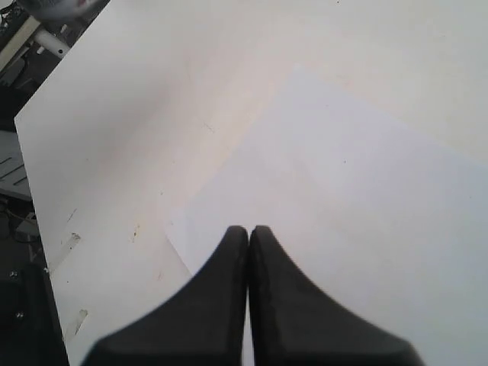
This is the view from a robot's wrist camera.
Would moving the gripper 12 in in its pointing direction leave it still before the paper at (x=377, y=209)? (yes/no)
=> no
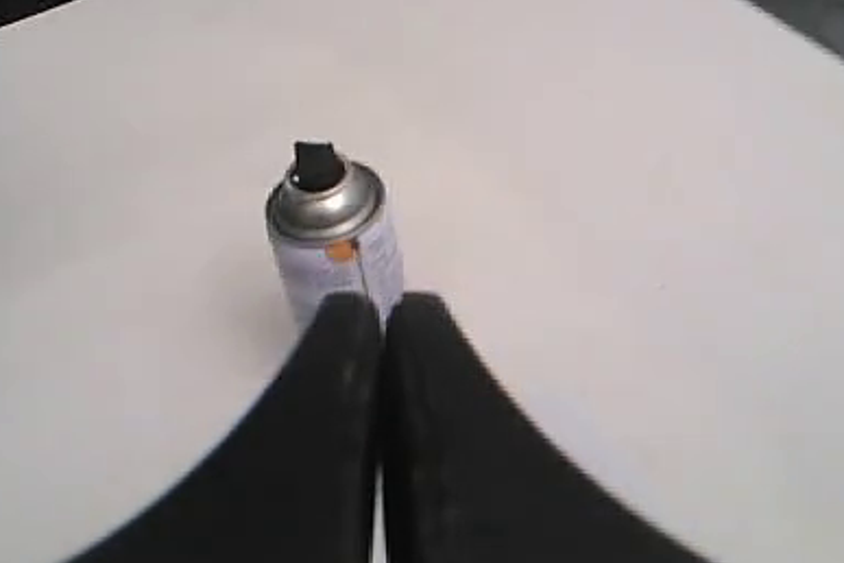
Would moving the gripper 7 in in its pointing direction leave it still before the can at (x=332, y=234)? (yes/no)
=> yes
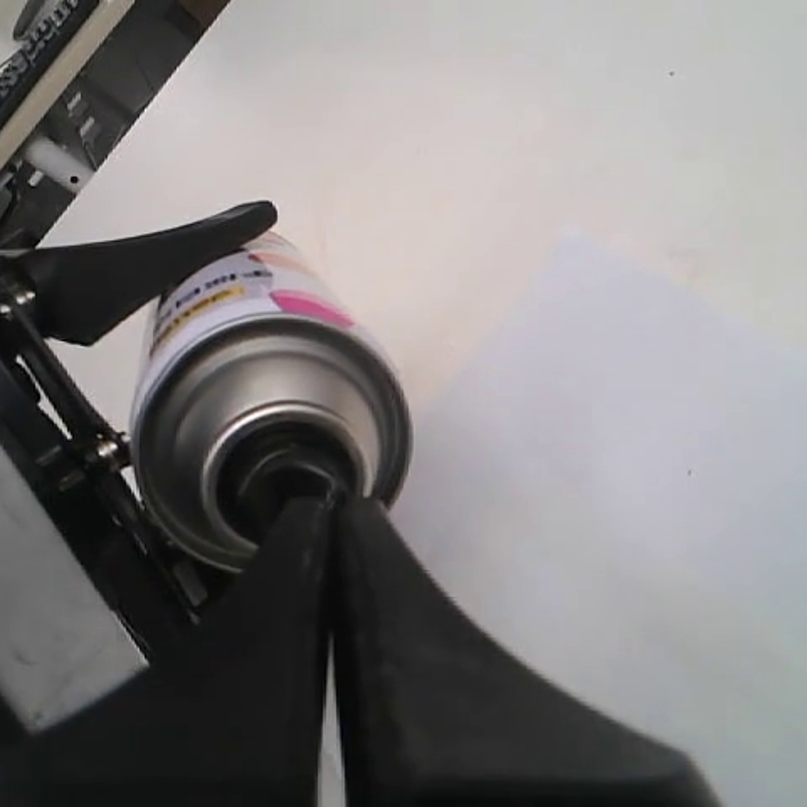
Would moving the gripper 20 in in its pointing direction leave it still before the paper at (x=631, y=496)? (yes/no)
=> no
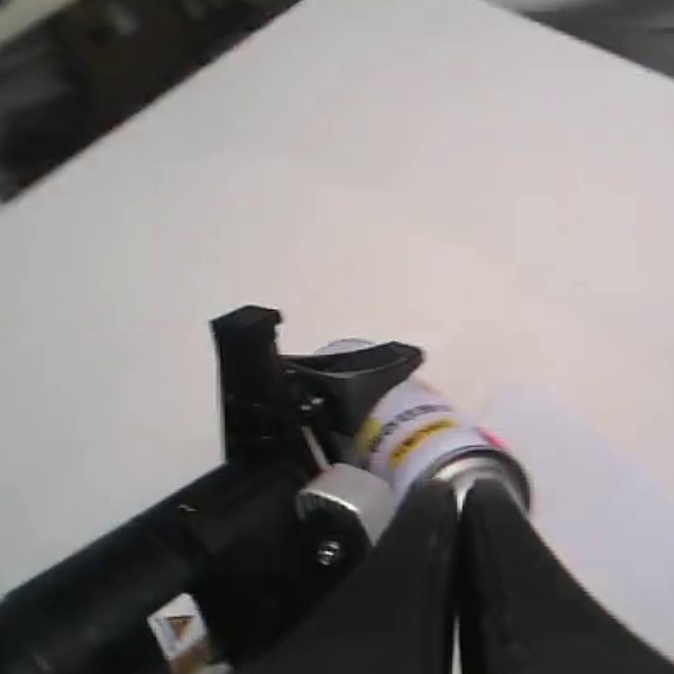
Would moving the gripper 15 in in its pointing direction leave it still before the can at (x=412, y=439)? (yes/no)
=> no
